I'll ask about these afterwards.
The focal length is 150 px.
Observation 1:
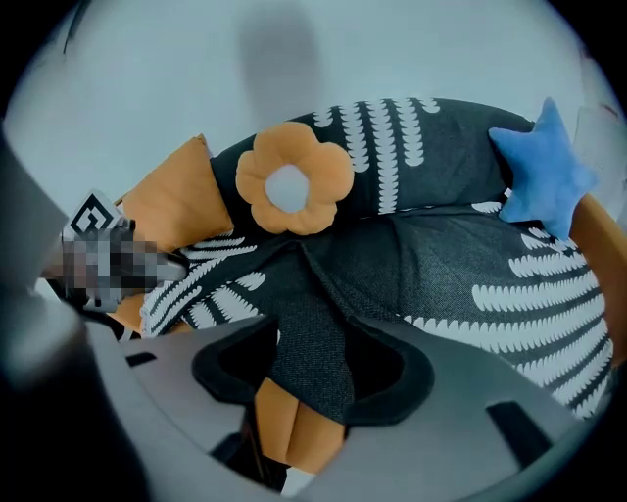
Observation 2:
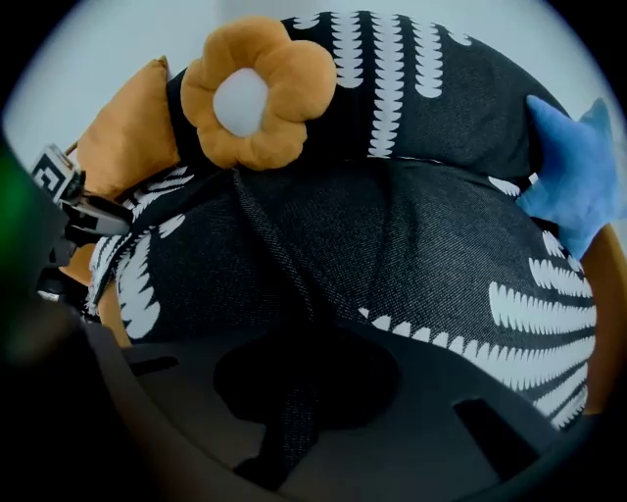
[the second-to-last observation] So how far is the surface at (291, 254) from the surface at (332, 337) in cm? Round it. Approximately 19 centimeters.
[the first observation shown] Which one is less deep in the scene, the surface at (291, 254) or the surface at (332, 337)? The surface at (332, 337).
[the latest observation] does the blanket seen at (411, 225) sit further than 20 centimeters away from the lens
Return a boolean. False
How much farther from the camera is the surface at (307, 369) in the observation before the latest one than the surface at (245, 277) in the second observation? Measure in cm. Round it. 3 centimeters.
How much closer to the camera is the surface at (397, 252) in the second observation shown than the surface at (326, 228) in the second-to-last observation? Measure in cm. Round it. 28 centimeters.
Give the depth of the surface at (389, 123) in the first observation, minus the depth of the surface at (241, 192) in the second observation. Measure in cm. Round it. 9 centimeters.
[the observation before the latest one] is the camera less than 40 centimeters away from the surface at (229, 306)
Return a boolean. True
